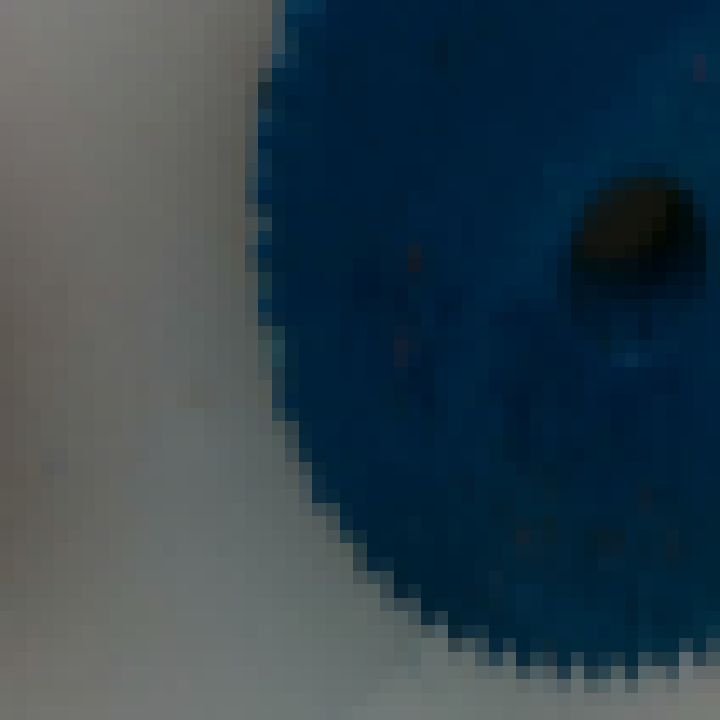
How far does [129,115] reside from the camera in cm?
17.6

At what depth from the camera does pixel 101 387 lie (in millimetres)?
190

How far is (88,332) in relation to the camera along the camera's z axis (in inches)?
7.37

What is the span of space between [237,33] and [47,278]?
56 mm

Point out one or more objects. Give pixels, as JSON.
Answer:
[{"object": "blue gear", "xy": [618, 264]}]

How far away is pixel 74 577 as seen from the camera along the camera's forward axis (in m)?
0.20

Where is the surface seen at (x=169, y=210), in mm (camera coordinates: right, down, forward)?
(-34, -26, 180)

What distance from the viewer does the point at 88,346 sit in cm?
18.8

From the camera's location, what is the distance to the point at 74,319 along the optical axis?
18.6 centimetres

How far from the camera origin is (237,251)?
0.600 feet

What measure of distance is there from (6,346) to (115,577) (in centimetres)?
5.2

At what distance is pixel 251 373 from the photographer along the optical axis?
19.0 cm

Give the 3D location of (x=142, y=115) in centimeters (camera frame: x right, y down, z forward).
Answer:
(-3.8, -4.3, 17.6)

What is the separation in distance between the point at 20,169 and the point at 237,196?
40 mm
